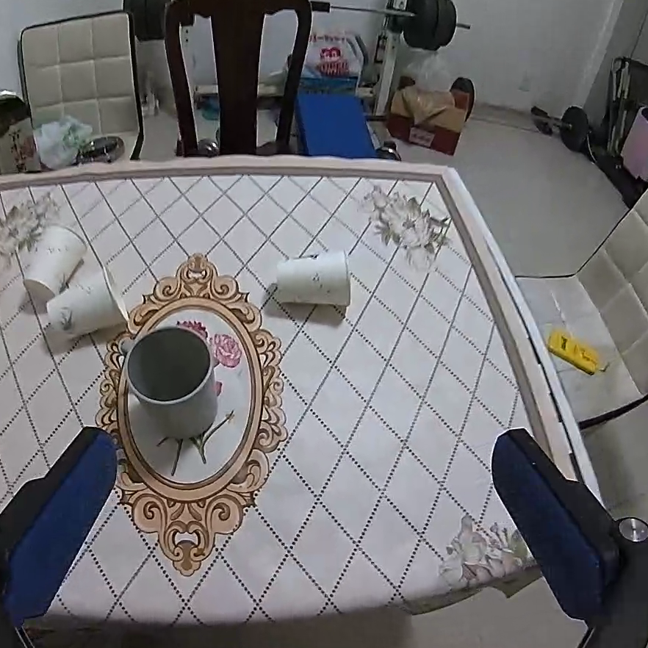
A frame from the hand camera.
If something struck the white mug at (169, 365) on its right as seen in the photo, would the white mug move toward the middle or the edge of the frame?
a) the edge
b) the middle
a)
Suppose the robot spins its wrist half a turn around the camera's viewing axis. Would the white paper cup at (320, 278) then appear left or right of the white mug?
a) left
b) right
a)
